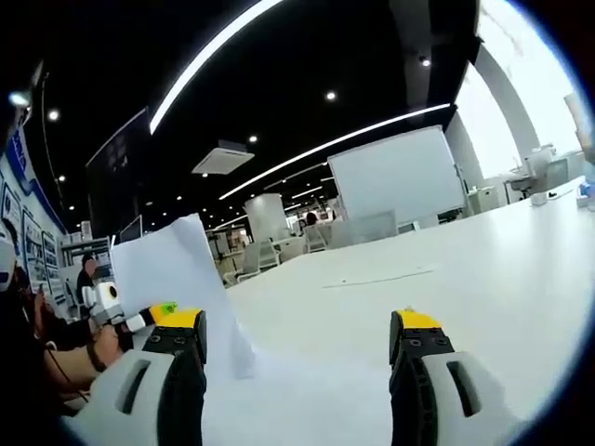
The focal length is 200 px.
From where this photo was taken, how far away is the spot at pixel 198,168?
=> Approximately 3265 mm.
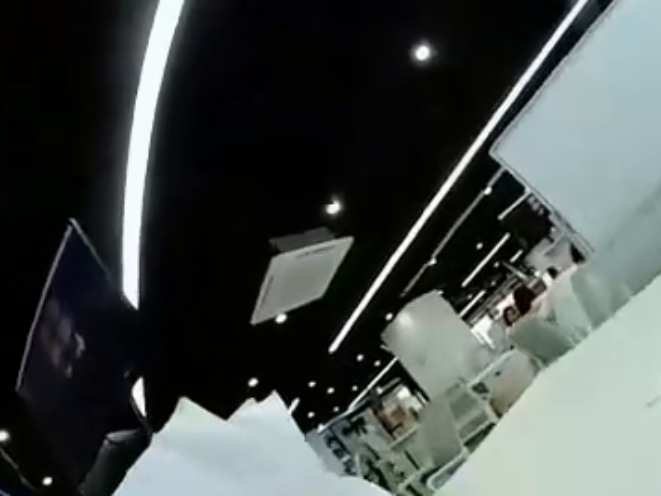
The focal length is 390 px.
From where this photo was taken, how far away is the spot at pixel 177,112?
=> Approximately 2226 mm.
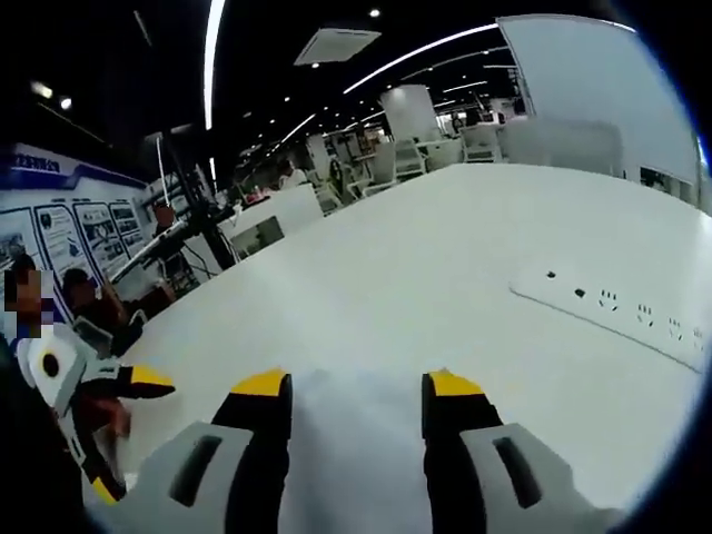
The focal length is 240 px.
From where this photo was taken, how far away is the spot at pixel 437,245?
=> Approximately 267 mm.
